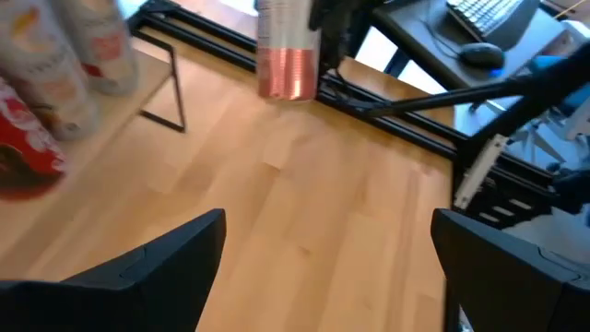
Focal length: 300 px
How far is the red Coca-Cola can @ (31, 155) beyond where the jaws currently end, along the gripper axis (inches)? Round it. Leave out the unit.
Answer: 5
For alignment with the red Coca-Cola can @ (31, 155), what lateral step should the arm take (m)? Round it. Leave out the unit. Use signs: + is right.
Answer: -0.23
